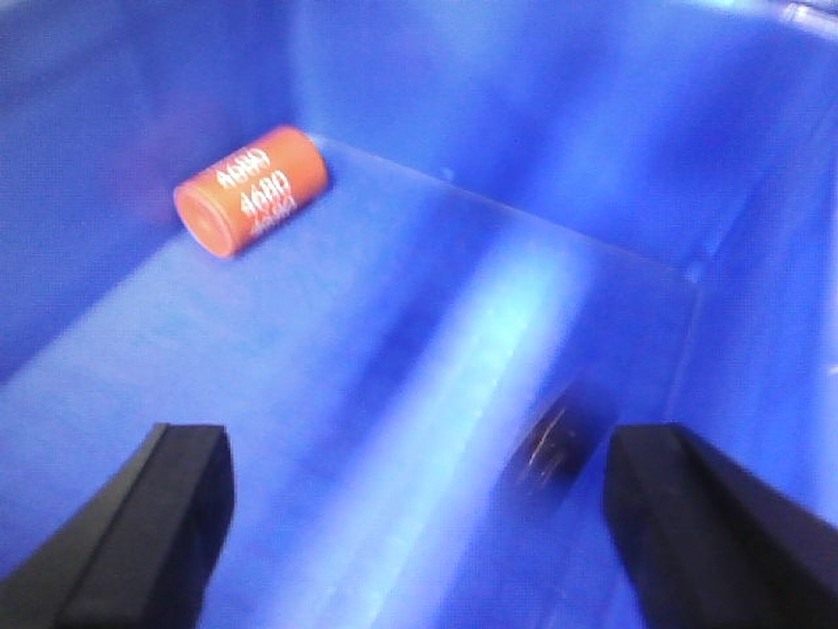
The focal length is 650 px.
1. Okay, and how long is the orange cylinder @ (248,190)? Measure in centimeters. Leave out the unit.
8.9
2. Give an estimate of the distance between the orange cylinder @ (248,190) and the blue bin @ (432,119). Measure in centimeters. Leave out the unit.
12.4
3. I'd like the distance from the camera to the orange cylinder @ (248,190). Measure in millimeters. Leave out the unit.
389
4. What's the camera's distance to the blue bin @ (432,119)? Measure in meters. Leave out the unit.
0.415
